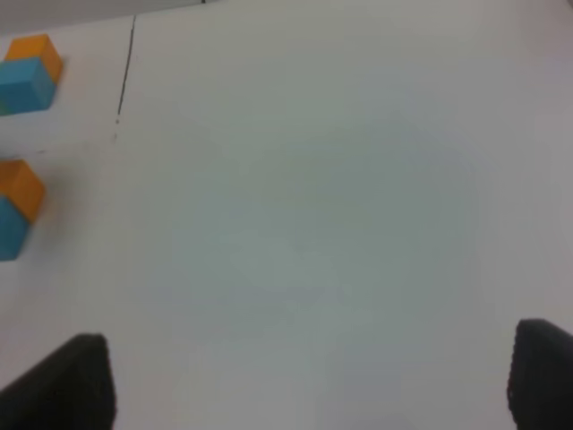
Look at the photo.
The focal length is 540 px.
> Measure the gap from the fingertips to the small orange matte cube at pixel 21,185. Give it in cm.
Approximately 37.7 cm.
